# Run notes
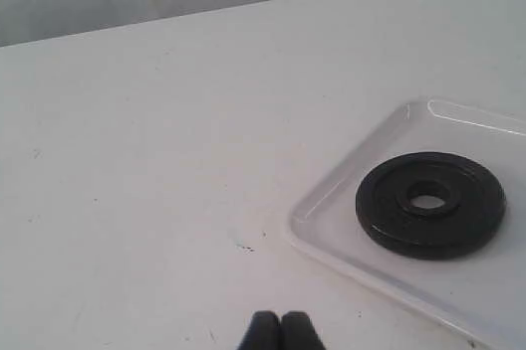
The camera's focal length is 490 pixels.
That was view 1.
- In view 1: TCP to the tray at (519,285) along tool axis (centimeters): 14.1
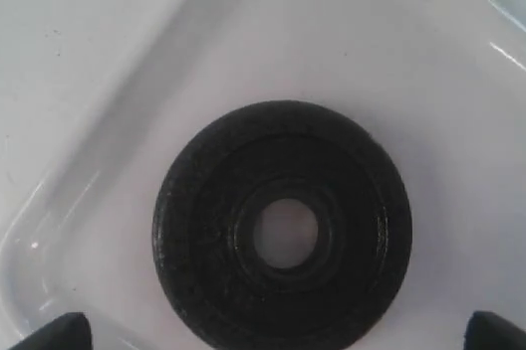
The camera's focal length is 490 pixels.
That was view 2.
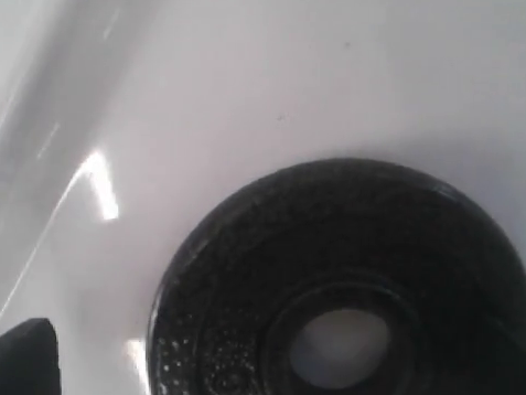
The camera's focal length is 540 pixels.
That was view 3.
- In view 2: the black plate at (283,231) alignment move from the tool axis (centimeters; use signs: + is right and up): [0.2, 0.3]
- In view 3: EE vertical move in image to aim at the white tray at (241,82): up
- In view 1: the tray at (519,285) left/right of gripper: right
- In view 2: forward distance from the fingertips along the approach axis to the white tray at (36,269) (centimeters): 5.2
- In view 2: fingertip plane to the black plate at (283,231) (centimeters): 6.8
